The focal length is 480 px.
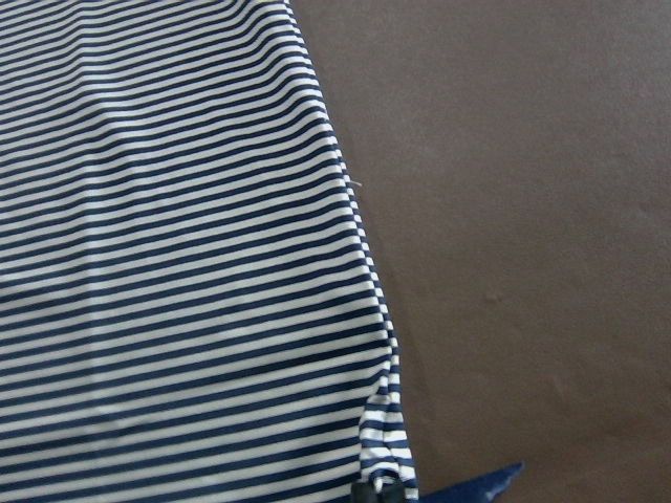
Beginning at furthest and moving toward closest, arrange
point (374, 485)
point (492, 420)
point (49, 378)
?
point (49, 378) > point (492, 420) > point (374, 485)

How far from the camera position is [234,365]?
182mm

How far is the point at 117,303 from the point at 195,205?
0.051 m

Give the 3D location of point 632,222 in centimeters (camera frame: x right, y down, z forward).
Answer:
(11.0, -1.0, 18.0)

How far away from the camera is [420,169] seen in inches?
7.90

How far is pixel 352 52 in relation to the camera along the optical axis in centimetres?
22.5

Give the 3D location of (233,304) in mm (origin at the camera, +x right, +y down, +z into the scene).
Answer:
(-41, 21, 190)

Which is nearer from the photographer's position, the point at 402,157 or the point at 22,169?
the point at 402,157

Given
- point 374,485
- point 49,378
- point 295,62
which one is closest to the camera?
point 374,485

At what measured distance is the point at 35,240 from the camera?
21.6 cm

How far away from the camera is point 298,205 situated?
0.200 metres

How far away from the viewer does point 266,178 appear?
8.11 inches

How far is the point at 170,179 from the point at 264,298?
0.072 meters

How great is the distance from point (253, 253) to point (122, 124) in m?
0.095

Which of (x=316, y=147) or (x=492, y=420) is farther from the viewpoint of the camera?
(x=316, y=147)

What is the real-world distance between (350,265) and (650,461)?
0.118m

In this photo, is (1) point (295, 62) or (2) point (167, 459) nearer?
(2) point (167, 459)

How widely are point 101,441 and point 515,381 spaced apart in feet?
0.500

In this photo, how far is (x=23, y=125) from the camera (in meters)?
0.239

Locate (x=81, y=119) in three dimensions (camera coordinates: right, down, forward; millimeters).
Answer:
(-123, -63, 233)

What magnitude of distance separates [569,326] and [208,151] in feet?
0.536

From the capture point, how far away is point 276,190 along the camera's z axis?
0.203m

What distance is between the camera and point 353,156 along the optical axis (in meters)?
0.207
